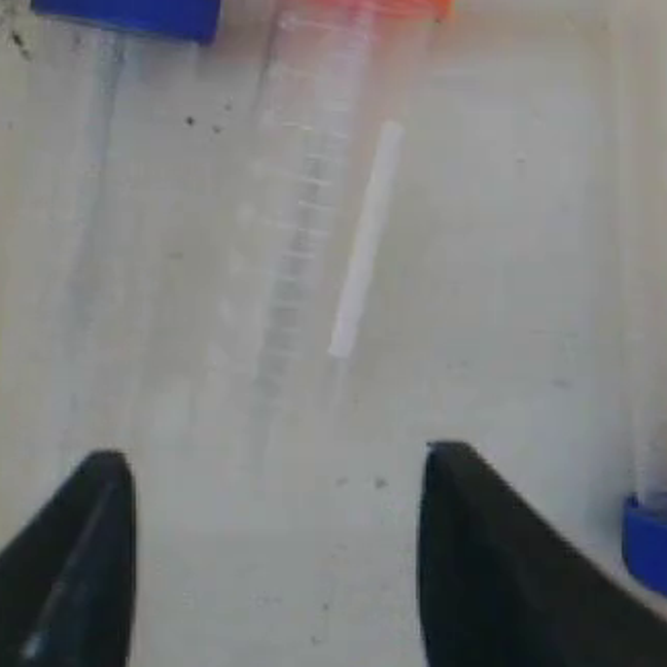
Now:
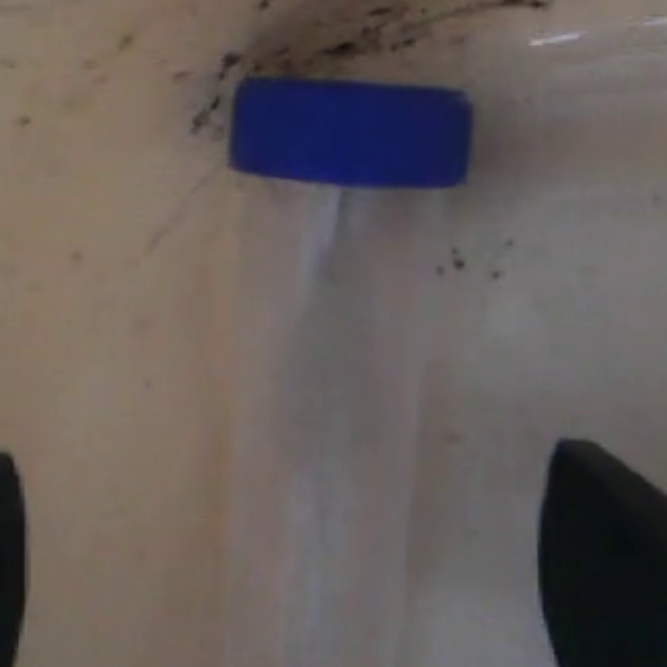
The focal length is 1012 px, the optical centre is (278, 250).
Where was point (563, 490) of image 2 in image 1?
on the gripper
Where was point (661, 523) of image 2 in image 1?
on the gripper
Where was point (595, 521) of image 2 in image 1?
on the gripper
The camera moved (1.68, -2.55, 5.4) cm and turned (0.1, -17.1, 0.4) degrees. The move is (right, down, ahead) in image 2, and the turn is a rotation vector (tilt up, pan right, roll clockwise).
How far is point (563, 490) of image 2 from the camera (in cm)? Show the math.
Same point in image 1: it moves with the camera, so can't triangulate
Depth ≈ 11.3 cm
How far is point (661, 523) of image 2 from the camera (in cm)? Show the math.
Same point in image 1: it moves with the camera, so can't triangulate
Depth ≈ 9.7 cm
